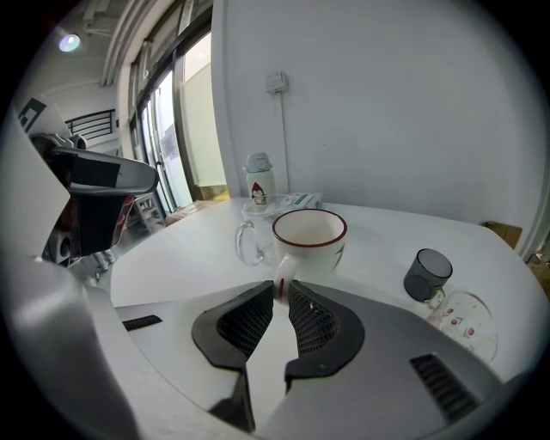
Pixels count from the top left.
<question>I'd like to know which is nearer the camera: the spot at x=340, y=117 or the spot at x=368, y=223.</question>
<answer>spot at x=368, y=223</answer>
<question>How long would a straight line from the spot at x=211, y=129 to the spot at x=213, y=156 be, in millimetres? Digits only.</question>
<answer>259</answer>
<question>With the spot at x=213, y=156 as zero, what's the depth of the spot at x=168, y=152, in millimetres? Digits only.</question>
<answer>258</answer>
